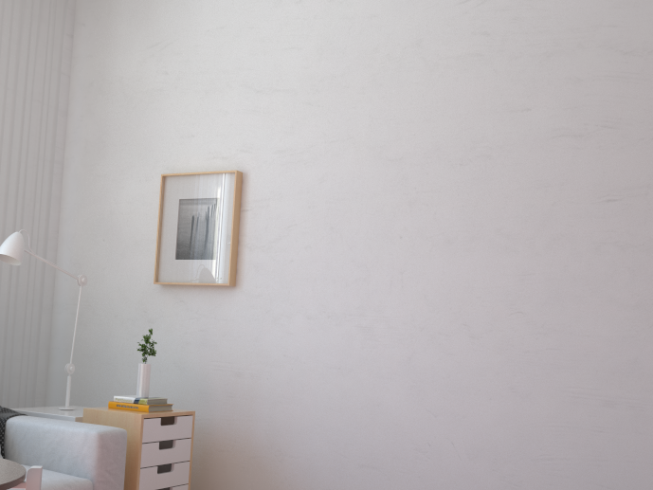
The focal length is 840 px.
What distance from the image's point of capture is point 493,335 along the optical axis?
127 inches

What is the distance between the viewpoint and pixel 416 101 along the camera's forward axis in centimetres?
352

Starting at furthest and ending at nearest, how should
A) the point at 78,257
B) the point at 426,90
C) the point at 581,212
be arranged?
the point at 78,257 > the point at 426,90 > the point at 581,212

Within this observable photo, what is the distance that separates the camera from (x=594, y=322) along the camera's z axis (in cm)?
306

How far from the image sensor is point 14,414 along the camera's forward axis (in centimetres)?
327

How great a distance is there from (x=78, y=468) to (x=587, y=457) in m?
1.85

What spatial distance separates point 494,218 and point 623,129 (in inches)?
22.3

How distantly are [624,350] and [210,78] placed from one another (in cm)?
224

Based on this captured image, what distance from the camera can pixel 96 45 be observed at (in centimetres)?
440

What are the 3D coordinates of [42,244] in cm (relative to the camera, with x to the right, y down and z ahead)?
(-140, 0, 415)

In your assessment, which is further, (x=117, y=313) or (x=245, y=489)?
(x=117, y=313)

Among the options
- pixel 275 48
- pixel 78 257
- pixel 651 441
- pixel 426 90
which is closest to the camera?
pixel 651 441

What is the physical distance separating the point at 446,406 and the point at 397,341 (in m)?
0.33

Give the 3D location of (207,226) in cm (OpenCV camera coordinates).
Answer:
(-55, -9, 387)

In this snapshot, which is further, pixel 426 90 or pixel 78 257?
pixel 78 257

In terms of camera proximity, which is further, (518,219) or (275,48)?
(275,48)

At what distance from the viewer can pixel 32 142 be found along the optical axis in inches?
162

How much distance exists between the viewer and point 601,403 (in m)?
3.01

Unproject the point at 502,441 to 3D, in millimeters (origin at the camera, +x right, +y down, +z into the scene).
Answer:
(671, 746, 3153)

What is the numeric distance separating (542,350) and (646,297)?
16.4 inches

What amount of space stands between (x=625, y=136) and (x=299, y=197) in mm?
1367

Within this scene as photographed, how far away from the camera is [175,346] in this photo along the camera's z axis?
154 inches

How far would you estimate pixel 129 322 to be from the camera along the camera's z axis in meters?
4.06
